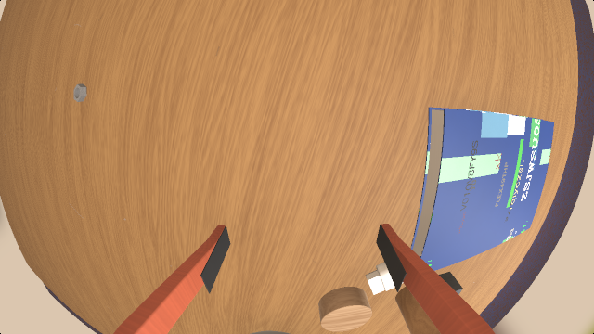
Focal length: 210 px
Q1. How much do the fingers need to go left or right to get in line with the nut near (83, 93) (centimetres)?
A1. 17.3 centimetres left.

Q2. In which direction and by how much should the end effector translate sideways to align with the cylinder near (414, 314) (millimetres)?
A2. Maybe 98 millimetres right.

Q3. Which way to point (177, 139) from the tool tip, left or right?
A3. Left, judging by the image.

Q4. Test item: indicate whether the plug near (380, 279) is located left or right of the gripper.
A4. Right!

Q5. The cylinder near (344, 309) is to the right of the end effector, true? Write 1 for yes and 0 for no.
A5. 1

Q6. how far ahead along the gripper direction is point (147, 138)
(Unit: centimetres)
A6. Point (147, 138) is 0.7 centimetres ahead.

